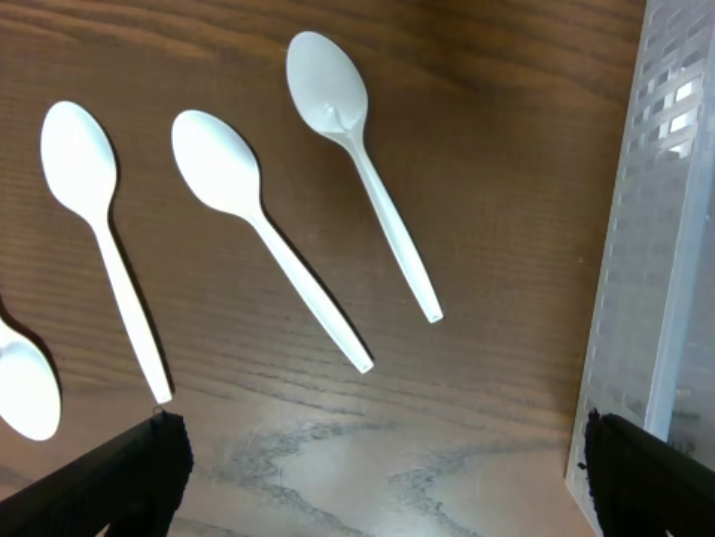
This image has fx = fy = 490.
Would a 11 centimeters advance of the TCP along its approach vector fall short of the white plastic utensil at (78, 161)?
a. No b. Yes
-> b
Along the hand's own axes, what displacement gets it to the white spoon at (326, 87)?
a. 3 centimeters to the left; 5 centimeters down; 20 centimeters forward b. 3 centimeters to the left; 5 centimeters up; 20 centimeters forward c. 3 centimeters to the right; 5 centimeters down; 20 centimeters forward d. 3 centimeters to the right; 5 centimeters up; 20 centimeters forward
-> b
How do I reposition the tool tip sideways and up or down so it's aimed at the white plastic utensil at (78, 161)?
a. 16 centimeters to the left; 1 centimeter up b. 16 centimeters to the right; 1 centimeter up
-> a
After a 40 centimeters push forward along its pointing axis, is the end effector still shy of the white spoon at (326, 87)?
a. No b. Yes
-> a
